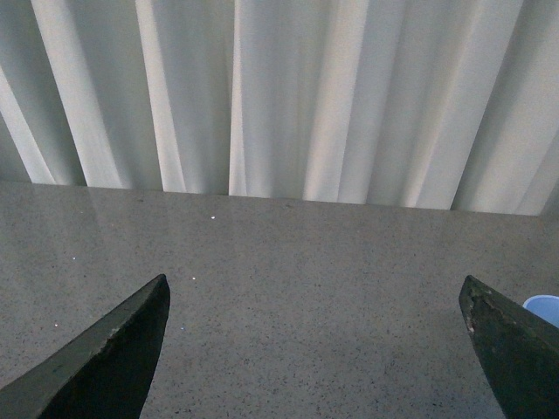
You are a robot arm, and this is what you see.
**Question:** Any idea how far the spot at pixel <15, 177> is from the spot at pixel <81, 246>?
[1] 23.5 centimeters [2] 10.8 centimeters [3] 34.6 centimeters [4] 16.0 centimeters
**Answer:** 3

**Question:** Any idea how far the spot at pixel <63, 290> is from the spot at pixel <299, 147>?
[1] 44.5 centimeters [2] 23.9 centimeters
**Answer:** 1

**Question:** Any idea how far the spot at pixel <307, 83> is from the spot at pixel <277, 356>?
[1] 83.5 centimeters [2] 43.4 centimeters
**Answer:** 2

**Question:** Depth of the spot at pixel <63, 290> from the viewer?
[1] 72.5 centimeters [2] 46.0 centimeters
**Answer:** 2

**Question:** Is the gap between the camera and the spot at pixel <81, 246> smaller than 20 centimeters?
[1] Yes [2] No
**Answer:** 2

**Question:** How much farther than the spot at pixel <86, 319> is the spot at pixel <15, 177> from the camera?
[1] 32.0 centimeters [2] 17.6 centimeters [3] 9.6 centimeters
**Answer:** 1

